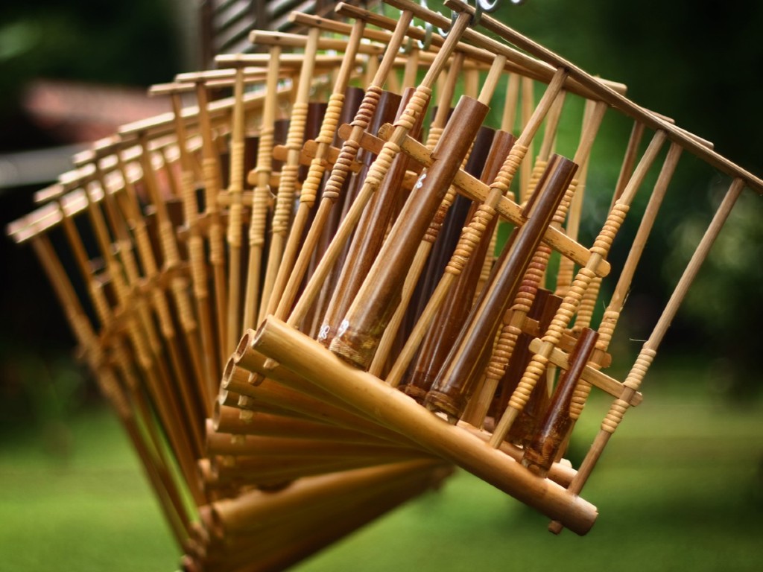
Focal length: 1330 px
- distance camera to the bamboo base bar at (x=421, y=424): 33 inches
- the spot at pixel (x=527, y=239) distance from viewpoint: 33 inches
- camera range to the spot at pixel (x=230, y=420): 37 inches
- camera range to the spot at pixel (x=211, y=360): 45 inches
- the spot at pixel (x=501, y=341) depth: 34 inches
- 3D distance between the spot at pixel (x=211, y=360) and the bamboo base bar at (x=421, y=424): 14 inches
